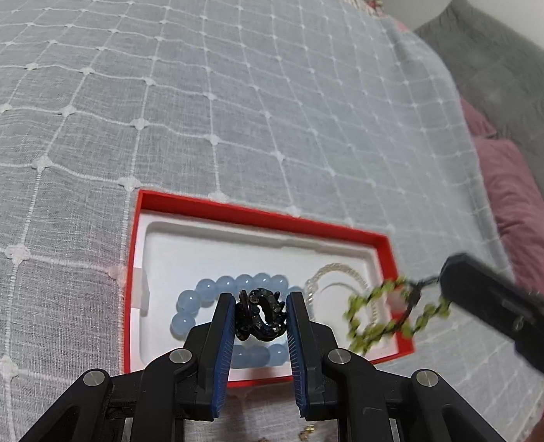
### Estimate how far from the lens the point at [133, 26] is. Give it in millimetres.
323 millimetres.

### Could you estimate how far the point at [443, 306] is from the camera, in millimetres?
102 millimetres.

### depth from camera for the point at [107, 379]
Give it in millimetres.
64 millimetres.

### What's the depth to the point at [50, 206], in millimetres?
150 millimetres.

